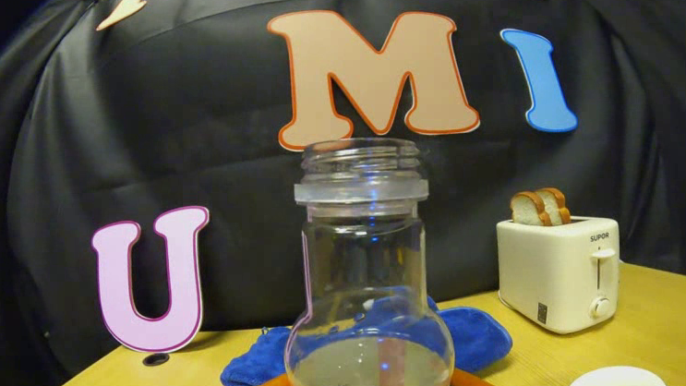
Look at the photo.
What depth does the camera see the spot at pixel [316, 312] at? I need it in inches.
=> 3.4in.
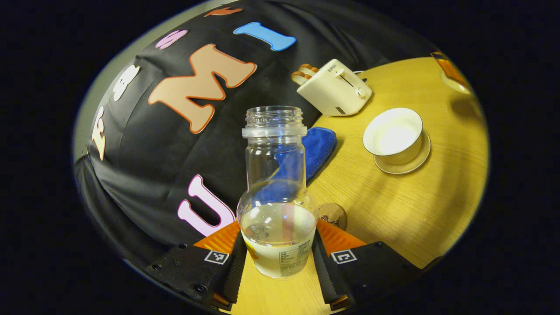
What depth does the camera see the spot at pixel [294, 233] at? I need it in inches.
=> 3.2in.
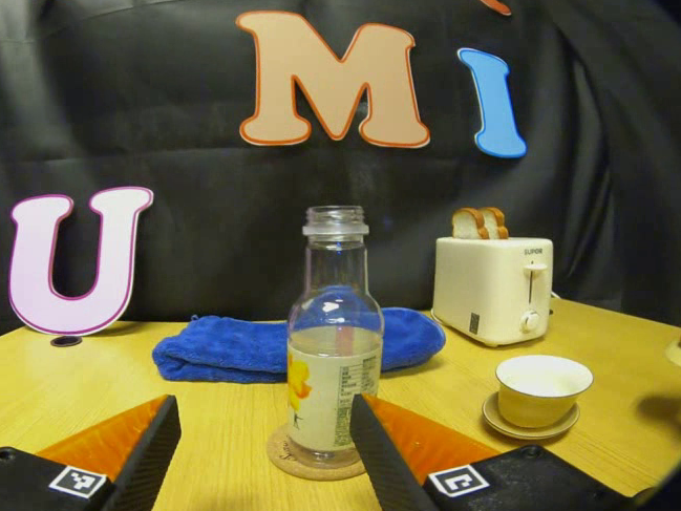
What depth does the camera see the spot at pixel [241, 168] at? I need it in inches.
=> 21.8in.
